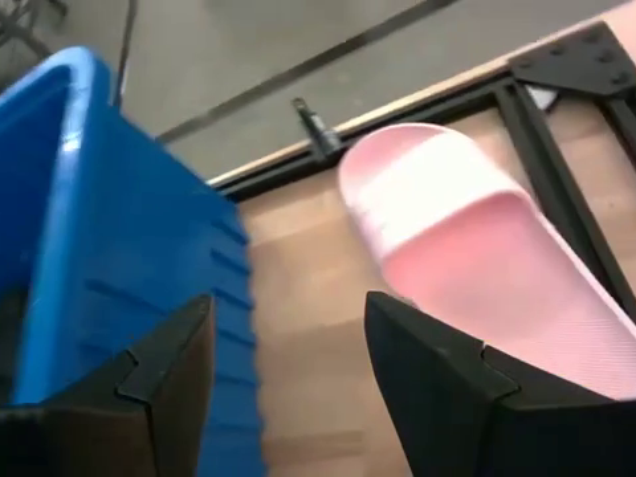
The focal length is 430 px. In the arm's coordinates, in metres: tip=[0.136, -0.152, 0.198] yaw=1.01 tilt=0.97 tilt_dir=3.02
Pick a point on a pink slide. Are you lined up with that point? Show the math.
Pink slide: at (486, 259)
Where the gripper would land if it went straight down: (448, 395)
Error right in the picture ≈ 0.039 m
Error up in the picture ≈ 0.077 m
Picture right, in the arm's axes = (cos(yaw), sin(yaw)) = (cos(1.01), sin(1.01)) = (0.532, 0.847)
Picture up, in the arm's axes = (-sin(yaw), cos(yaw)) = (-0.847, 0.532)
Move = error right × picture right + error up × picture up = 0.039 × (0.532, 0.847) + 0.077 × (-0.847, 0.532) = (-0.044, 0.074) m
Goal = tip + move = (0.136, -0.152) + (-0.044, 0.074) = (0.092, -0.078) m
Distance to move = √((-0.044)² + 0.074²) = 0.086 m
Lined up (within 0.02 m)? 0.086 ≥ 0.02, so no
